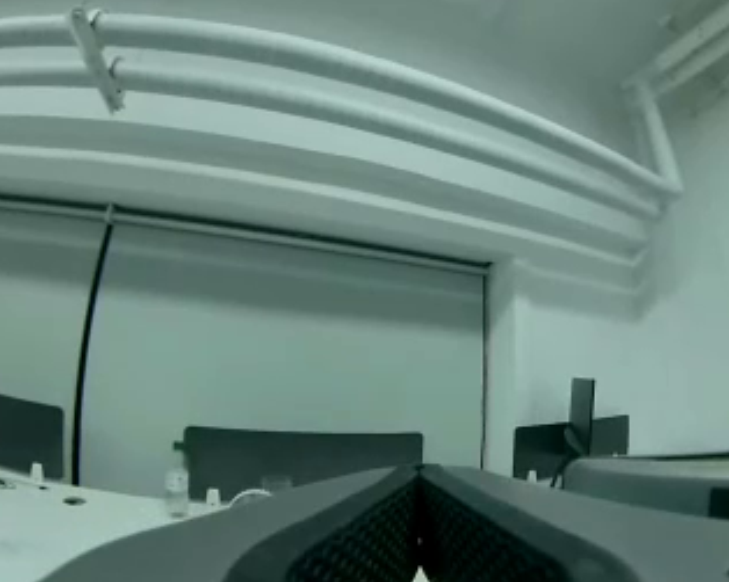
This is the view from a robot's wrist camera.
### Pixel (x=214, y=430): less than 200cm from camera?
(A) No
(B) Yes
B

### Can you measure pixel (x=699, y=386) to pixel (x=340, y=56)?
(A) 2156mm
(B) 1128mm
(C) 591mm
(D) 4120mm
A

